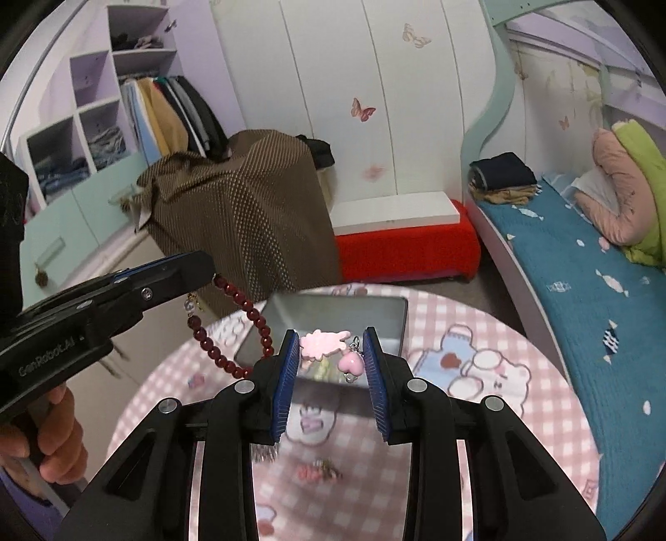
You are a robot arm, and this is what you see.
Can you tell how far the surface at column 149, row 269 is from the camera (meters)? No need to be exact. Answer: Maybe 0.10 meters.
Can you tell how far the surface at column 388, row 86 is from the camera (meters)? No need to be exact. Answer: Maybe 1.00 meters.
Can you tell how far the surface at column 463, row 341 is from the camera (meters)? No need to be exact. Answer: Maybe 0.25 meters.
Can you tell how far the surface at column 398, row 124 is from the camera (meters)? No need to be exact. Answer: Maybe 1.12 meters.
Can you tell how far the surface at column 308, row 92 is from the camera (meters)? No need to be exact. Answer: Maybe 1.08 meters.
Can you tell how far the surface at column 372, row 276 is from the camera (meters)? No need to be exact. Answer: Maybe 1.29 meters.
